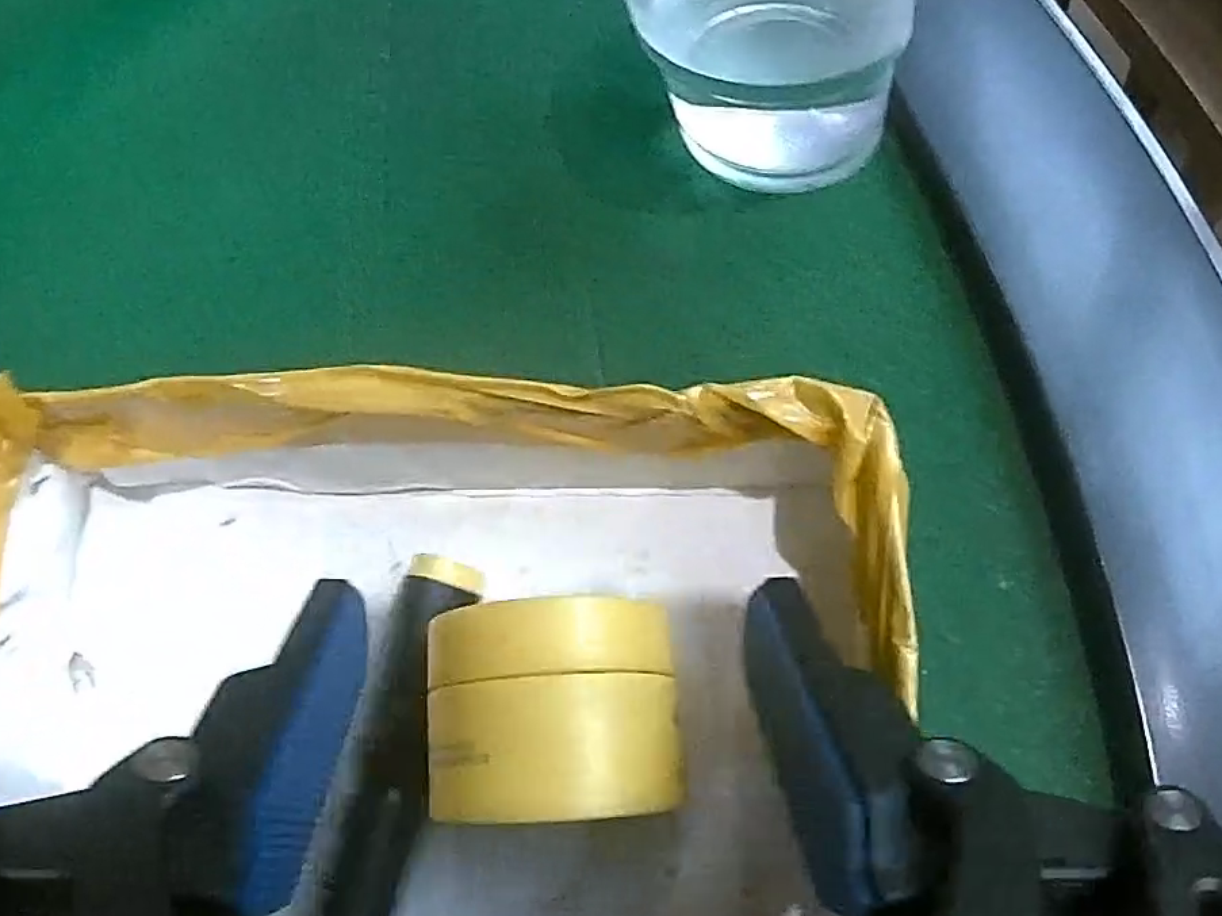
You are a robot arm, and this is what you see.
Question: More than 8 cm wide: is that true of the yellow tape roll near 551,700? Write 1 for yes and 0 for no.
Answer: 0

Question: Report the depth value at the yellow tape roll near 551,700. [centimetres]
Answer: ~9.7 cm

